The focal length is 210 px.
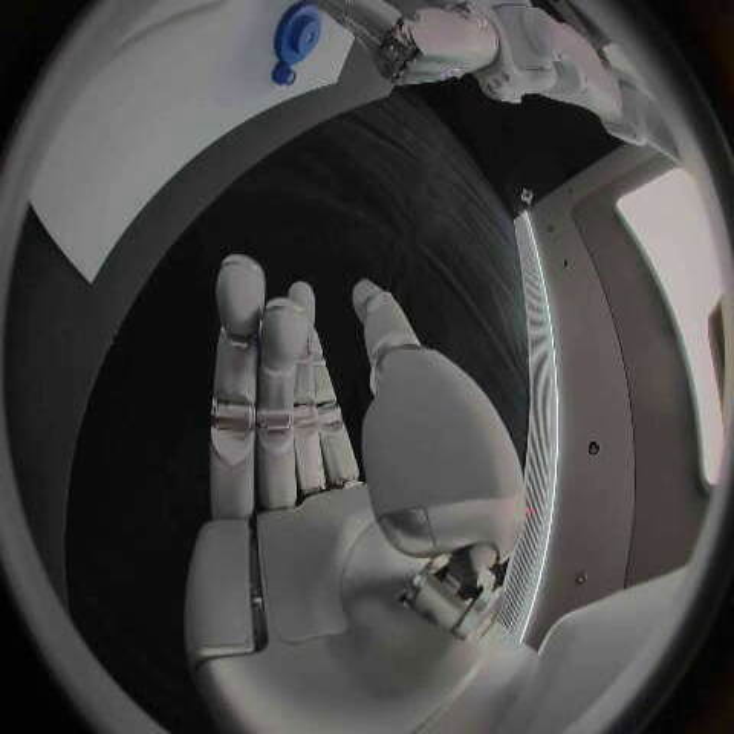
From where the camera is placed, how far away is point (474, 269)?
46.43 inches

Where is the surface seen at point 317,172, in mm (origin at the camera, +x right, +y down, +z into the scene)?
(-172, -611, 658)

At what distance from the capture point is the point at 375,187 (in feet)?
2.671

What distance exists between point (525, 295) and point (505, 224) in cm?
79.5

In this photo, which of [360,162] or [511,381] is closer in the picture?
[360,162]

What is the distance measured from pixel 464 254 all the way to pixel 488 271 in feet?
1.134

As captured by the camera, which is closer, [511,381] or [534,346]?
[511,381]

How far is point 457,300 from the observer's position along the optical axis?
1.006 metres

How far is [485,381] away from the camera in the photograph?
102.7cm

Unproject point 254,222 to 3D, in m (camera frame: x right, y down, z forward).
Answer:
(-0.314, -0.339, 0.500)

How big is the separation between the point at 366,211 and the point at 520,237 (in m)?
2.598

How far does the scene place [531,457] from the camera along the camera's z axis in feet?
3.778

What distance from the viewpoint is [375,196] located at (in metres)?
0.801

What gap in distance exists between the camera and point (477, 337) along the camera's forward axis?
1056 millimetres

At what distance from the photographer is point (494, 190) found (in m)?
2.050

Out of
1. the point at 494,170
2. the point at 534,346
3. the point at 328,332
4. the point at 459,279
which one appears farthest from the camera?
the point at 494,170

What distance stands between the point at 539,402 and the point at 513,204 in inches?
94.50

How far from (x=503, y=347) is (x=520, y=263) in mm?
1486

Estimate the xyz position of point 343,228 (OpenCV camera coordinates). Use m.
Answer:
(-0.065, -0.402, 0.683)

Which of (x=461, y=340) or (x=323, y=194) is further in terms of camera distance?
(x=461, y=340)

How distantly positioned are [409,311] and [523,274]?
2.133m

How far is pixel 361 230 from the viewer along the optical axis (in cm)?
72.8

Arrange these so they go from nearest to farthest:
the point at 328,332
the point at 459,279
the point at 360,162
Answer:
the point at 328,332, the point at 360,162, the point at 459,279
